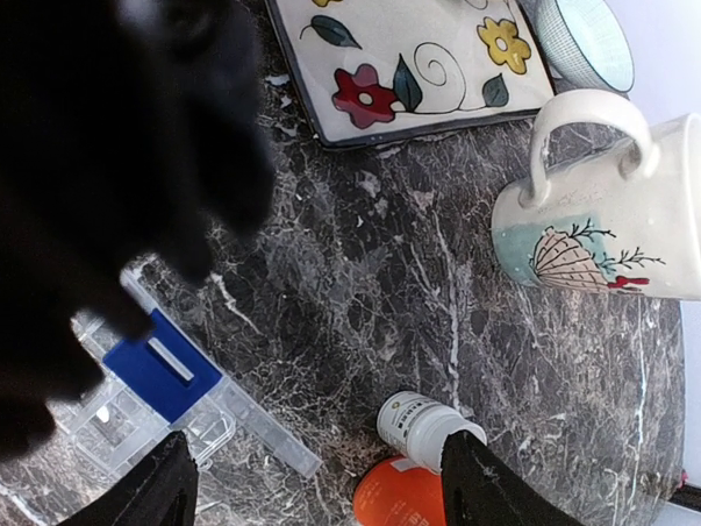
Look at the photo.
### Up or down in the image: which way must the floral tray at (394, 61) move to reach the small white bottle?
down

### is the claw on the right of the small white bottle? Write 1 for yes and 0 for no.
0

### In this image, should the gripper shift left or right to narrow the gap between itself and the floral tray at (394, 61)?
right

